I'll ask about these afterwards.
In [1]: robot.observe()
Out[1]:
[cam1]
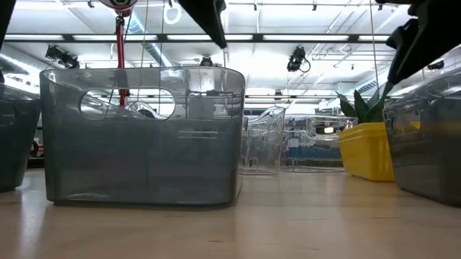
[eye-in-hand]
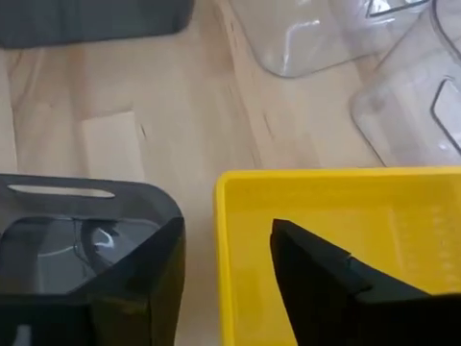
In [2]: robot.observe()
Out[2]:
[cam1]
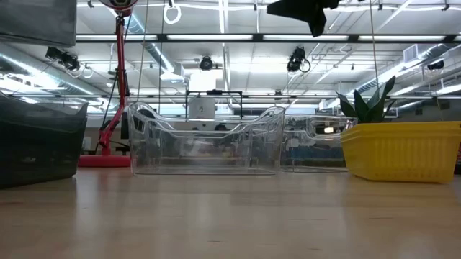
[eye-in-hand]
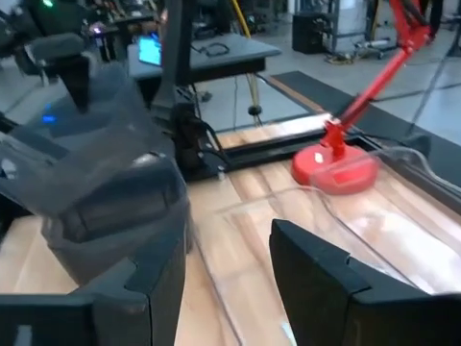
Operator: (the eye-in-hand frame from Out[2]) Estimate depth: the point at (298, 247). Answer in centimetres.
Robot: Approximately 8.4 cm.
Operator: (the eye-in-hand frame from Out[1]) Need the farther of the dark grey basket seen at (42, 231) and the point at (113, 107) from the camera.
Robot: Farther: the point at (113, 107)
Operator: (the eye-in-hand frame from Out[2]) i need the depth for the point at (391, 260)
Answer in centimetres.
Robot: It's about 42.9 cm away.
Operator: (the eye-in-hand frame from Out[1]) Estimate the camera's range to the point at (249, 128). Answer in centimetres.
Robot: Somewhere near 26.1 cm.
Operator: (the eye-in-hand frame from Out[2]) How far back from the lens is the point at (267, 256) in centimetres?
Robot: That's 45.0 cm.
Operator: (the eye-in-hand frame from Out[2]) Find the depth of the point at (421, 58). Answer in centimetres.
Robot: 402.2 cm from the camera.
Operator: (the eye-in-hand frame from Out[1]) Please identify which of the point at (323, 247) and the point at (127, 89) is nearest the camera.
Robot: The point at (323, 247).
